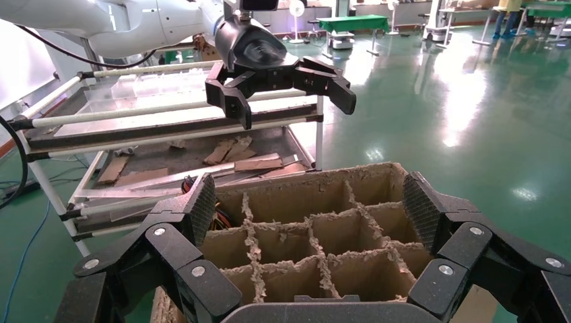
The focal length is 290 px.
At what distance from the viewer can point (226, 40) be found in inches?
14.47

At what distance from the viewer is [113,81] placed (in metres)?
1.522

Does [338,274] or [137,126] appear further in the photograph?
[137,126]

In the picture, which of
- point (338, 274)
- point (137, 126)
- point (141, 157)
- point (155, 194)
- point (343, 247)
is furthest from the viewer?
point (141, 157)

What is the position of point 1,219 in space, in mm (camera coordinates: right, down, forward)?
(-1818, 343, 1848)

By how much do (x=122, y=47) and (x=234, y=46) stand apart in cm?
25.6

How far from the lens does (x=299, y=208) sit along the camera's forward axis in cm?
54.0

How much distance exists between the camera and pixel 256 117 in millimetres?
1147

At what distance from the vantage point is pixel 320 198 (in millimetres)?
541

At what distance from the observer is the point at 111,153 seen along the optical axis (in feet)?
5.607

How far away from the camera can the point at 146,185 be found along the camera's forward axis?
1.402 metres

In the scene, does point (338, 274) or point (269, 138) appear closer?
point (338, 274)

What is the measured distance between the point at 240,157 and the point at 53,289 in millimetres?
1114

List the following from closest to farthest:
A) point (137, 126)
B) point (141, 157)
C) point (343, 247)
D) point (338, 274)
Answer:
point (338, 274) → point (343, 247) → point (137, 126) → point (141, 157)

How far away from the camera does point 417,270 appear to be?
0.427m

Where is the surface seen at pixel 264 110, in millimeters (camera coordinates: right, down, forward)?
(-90, -218, 1162)

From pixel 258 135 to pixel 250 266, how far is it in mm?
1532

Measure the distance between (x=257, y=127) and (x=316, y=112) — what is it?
0.243 m

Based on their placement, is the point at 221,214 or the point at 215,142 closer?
the point at 221,214

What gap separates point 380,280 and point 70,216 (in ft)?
4.197

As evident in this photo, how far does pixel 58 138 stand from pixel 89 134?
0.101 m

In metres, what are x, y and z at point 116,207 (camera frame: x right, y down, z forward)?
(-0.726, 0.180, 1.235)

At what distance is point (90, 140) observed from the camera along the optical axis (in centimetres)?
104.9
